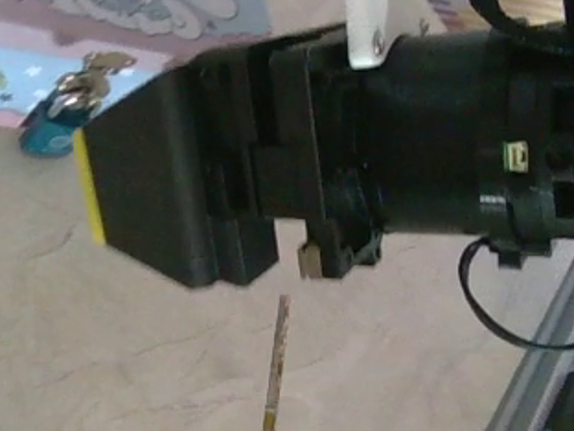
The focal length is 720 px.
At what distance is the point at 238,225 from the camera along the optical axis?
192 mm

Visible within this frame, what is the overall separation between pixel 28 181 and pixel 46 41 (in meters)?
0.07

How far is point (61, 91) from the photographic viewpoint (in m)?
0.29

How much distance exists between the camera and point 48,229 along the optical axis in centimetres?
30.7

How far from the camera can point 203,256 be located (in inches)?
7.67

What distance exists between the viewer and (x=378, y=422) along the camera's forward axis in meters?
0.40

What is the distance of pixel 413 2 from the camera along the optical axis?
0.20 m

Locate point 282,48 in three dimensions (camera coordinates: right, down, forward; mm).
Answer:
(-1, -43, 187)

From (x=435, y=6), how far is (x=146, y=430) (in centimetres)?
55.5

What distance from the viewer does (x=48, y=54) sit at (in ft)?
0.87

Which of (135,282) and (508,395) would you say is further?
(508,395)

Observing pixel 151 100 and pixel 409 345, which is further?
pixel 409 345

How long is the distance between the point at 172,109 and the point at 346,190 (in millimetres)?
49

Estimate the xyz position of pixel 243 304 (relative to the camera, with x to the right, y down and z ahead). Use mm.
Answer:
(-22, 45, 365)

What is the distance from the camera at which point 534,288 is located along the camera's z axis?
57.3cm

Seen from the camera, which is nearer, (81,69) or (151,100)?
(151,100)

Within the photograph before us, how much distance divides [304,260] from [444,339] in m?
0.30
